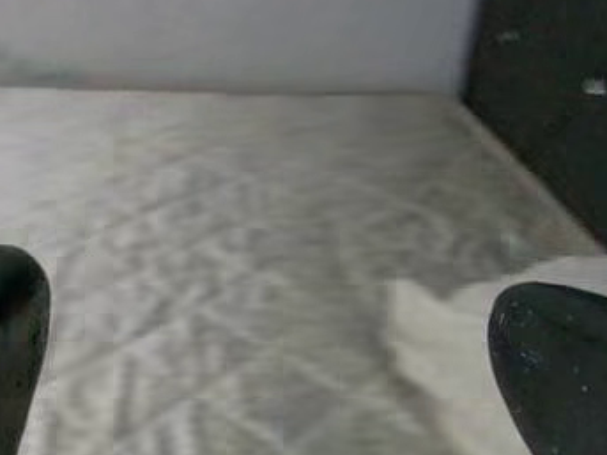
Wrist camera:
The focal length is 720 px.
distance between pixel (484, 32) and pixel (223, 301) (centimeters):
76.4
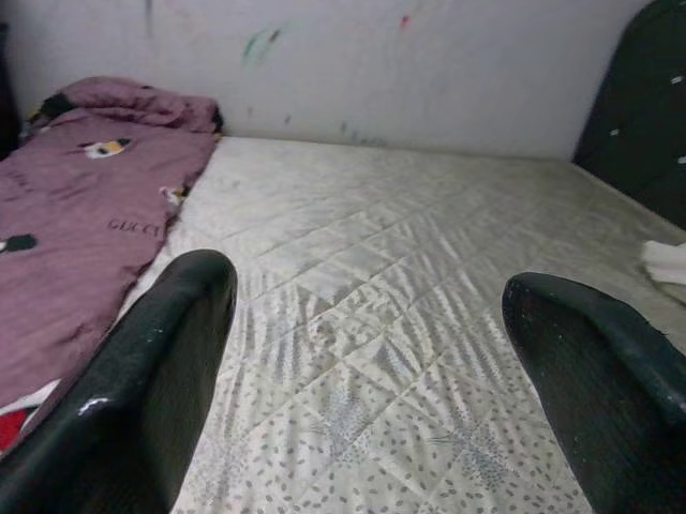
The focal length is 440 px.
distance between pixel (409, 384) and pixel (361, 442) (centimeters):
11.6
